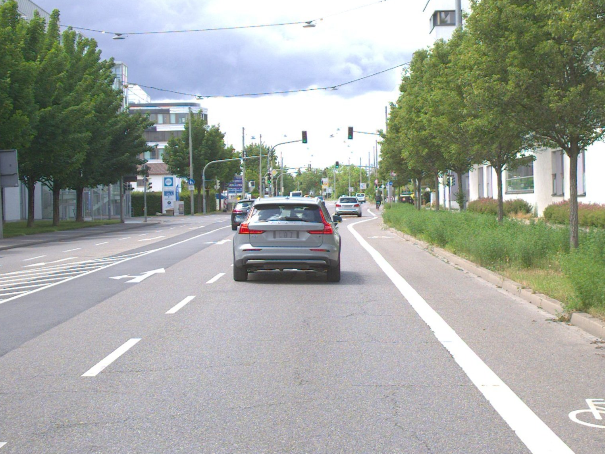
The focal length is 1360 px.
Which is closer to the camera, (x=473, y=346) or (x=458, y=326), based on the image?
(x=473, y=346)

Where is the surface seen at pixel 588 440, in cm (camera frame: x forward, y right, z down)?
(835, 176, 130)

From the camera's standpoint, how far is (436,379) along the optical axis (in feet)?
36.4

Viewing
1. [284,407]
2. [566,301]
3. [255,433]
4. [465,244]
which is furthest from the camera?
[465,244]

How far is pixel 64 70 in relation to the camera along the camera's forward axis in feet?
226

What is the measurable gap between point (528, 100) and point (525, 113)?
885 millimetres

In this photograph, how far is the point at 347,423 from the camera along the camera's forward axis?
29.5 ft

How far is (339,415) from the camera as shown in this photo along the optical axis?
9254 mm

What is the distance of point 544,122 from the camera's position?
26266 mm

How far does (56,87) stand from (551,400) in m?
61.0

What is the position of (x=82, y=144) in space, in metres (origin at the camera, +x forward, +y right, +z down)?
(74.12, -11.98, -4.45)

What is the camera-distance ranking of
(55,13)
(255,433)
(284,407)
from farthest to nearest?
(55,13) > (284,407) > (255,433)

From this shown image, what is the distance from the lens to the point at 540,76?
24.9 m

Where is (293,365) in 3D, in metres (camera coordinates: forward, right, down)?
(11.92, -0.08, 1.20)

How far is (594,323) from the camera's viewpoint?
15.5 m

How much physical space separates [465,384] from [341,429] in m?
2.46

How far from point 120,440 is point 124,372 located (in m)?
3.36

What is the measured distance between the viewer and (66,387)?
34.5ft

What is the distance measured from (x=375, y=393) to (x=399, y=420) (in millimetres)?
1040

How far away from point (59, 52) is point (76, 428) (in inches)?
2355

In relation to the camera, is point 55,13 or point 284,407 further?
point 55,13

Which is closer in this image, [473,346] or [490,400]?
[490,400]

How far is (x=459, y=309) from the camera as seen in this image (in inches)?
692
